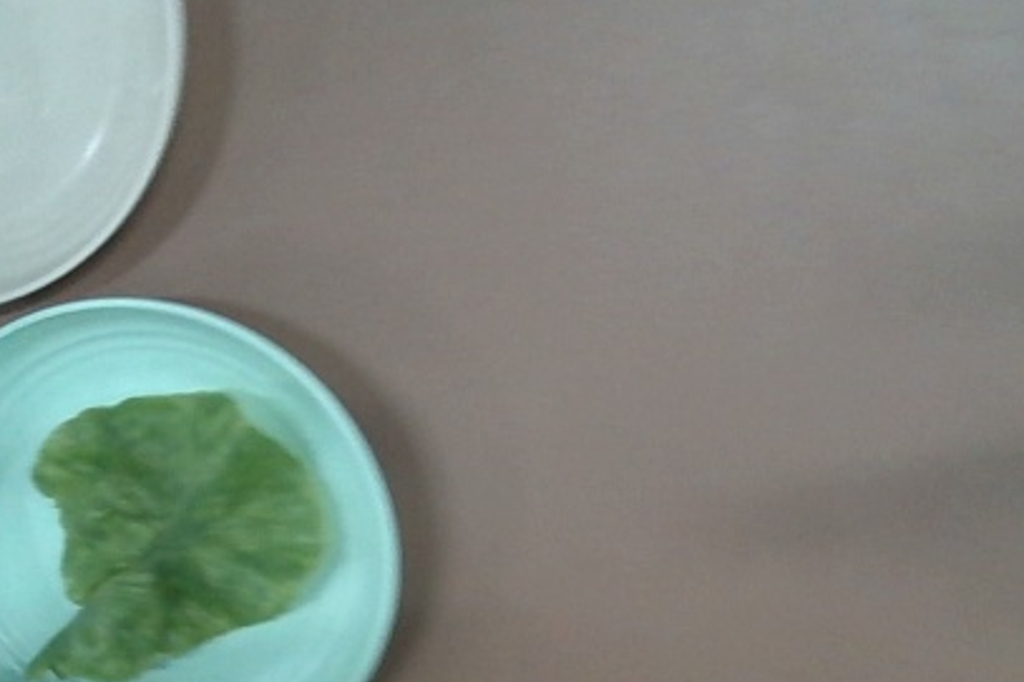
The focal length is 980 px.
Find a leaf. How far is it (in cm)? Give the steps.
Location: (194, 519)
Opposite edges: (66, 537), (328, 537)
Span in pixels = 328 - 66 = 262 px
Actual span ~ 10.6 cm
Distance from the camera = focal length * actual span / span in pixels = 980 * 10.6 / 262 = 39.6 cm
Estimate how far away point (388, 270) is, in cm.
36.5
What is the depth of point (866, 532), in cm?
38.1
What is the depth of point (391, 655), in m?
0.402
